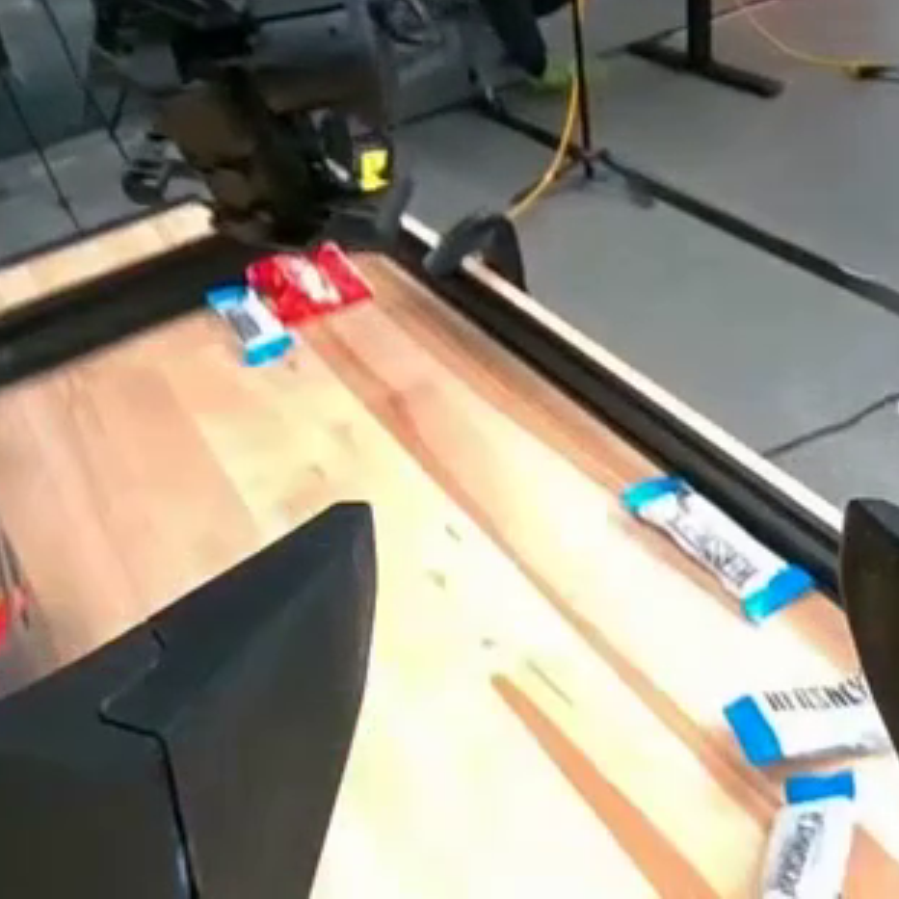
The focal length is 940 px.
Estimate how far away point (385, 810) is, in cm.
35.5
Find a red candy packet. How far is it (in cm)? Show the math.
Location: (313, 281)
Endpoints: (265, 296), (352, 266)
Apparent size = √((352 − 265)² + (296 − 266)²) = 92 px
Physical size ≈ 6.7 cm
Distance = focal length × physical size / apparent size = 940 × 6.7 / 92 = 68.5 cm
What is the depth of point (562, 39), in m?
3.54
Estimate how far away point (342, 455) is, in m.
0.53
